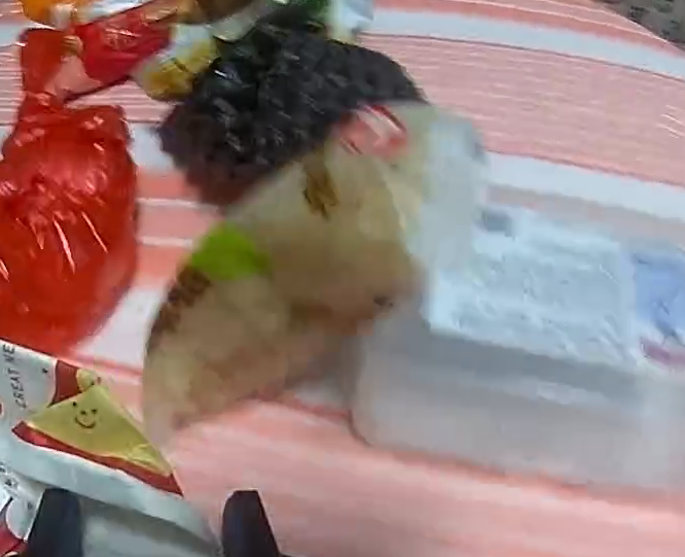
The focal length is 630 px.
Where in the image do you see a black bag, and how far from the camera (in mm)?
[283,100], 159 mm

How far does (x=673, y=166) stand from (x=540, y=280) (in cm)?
12.8

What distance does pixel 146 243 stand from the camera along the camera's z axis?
0.191 m

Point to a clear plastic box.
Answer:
(572, 339)

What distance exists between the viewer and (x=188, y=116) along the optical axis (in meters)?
0.176

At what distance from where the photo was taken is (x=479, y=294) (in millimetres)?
127

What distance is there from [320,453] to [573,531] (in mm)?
62

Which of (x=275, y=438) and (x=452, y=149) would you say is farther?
(x=275, y=438)

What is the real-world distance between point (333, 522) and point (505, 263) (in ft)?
0.216

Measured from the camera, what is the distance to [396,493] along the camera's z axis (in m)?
0.135

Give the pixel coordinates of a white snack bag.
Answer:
(5, 452)

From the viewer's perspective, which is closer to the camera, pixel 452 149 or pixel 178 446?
pixel 452 149

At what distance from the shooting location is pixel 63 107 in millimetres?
183

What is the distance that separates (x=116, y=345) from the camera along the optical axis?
16.4cm

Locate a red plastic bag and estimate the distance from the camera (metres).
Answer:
(58,223), 0.150 metres

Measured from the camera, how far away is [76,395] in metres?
0.101

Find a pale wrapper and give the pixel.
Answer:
[293, 286]

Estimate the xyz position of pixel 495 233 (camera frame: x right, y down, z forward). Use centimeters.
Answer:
(3.4, -1.0, 13.8)

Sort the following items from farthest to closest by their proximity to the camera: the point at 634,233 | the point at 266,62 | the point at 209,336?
the point at 634,233 > the point at 266,62 > the point at 209,336

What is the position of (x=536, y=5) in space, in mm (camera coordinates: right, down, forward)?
(110, -141, 303)

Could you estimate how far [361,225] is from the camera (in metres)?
0.094

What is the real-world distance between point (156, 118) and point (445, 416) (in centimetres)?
17.1
